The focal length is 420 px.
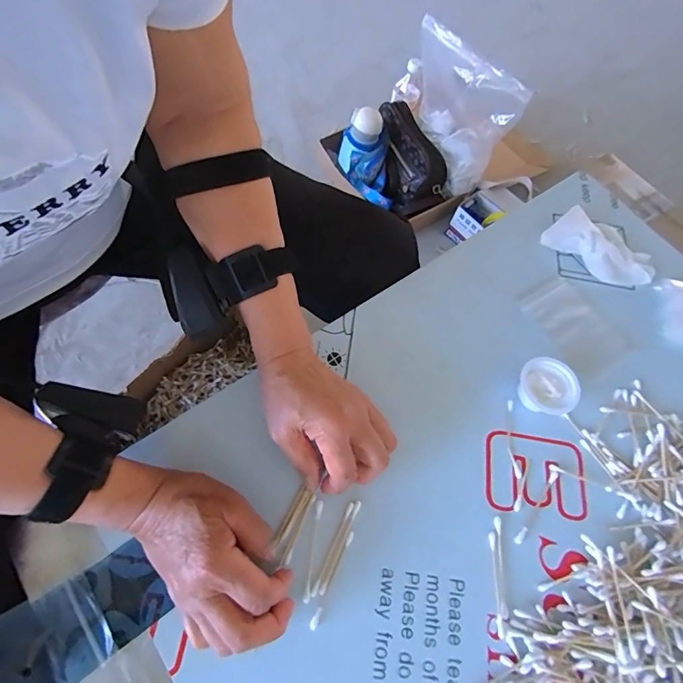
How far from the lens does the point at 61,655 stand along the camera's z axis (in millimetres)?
283

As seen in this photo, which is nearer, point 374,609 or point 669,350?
point 374,609

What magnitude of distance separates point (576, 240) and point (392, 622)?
42.7 cm

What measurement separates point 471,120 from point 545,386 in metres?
0.780

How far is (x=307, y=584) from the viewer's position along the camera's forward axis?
12.71 inches

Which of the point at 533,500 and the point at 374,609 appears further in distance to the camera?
the point at 533,500

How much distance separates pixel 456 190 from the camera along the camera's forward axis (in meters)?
1.009

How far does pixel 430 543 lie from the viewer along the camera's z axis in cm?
34.6

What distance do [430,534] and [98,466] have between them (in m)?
0.258

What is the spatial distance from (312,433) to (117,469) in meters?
0.136

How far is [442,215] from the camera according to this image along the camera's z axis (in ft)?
3.499

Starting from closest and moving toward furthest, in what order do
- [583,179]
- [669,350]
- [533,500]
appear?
[533,500], [669,350], [583,179]

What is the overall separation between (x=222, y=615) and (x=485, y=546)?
0.213 metres

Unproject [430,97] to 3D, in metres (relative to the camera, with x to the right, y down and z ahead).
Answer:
(0.209, -0.575, 0.989)

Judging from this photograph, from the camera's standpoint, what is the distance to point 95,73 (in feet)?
0.591

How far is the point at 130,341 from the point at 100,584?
641 mm

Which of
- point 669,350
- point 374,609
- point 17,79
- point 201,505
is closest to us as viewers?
point 17,79

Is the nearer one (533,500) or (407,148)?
(533,500)

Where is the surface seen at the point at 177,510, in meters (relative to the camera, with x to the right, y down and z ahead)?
(-0.113, 0.116, 0.288)

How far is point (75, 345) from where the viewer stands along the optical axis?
844 mm

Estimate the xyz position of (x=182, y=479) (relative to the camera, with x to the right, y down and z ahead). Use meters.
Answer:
(-0.116, 0.101, 0.307)

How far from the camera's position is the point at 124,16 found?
0.563ft

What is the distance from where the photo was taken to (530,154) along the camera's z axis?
1.180 meters
